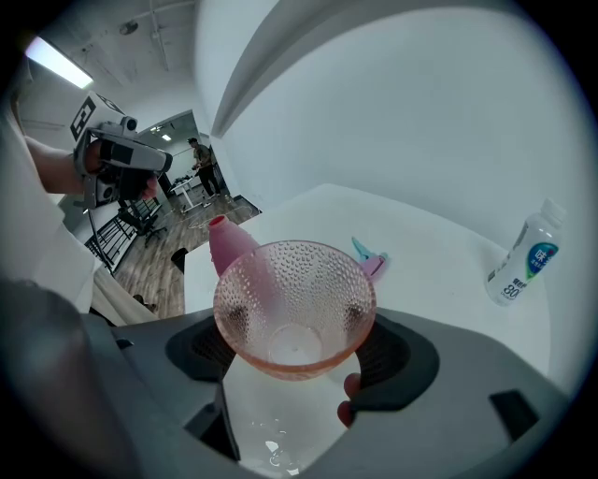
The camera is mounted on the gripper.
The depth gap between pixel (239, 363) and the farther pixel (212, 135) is 2020 millimetres.
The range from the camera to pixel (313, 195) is 501 millimetres.
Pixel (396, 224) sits 295 millimetres from the camera.
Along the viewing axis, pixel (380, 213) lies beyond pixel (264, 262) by 249 millimetres.
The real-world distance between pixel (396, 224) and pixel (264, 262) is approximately 334 millimetres.
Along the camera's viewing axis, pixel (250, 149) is 1295 millimetres out.
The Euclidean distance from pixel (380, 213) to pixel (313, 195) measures 244 millimetres.
